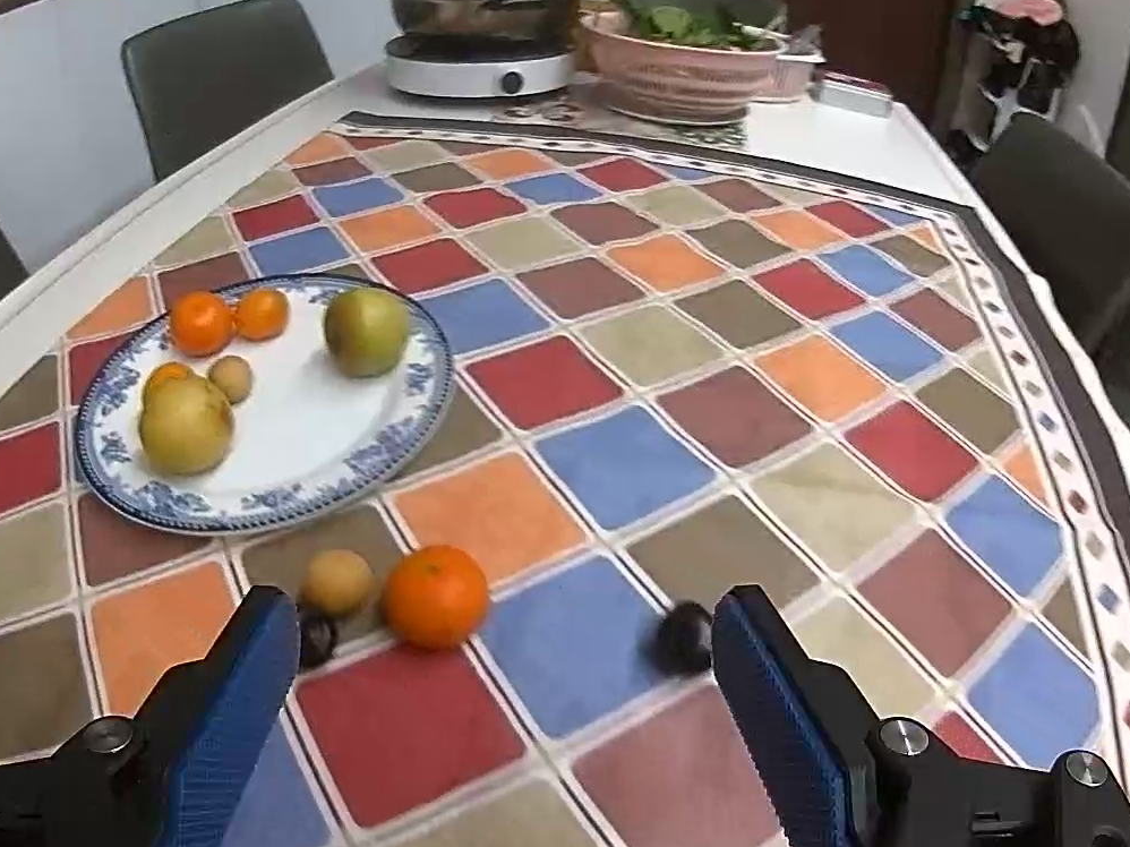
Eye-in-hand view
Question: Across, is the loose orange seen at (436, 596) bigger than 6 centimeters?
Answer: No.

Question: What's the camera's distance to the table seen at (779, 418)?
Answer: 36 centimeters.

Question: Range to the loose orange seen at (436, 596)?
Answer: 25 centimeters.

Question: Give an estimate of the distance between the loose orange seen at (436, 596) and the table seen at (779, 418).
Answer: 22 centimeters.

